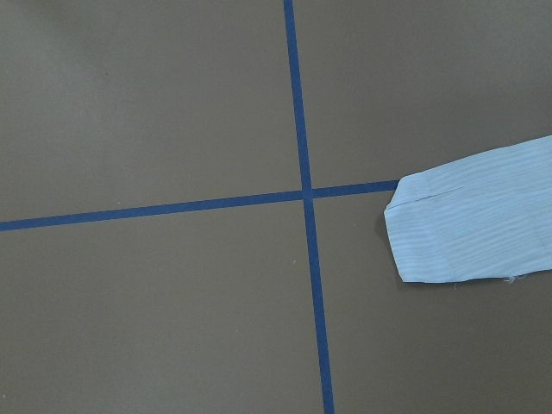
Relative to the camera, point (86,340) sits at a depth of 420 millimetres.
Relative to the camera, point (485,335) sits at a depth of 379 millimetres.
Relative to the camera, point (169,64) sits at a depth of 442 millimetres.
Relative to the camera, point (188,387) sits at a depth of 404 millimetres.
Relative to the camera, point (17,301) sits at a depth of 432 millimetres.
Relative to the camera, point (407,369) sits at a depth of 383 millimetres.
